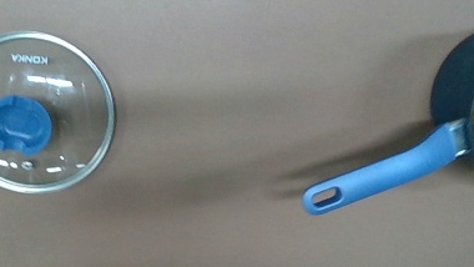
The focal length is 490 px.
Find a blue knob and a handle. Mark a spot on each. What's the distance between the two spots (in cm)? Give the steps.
Blue knob: pixel (18, 120), depth ≈ 45.4 cm
Handle: pixel (442, 147), depth ≈ 45.3 cm
Gap in the image plane ≈ 40.0 cm
Depth gap = 45.4 − 45.3 = 0.1 cm
Straight-line distance = √(gap in the image plane² + depth gap²) = √(40.0² + 0.1²) = 40.0 cm
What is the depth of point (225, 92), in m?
0.514
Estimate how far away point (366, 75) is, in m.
0.519
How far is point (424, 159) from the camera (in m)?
0.449
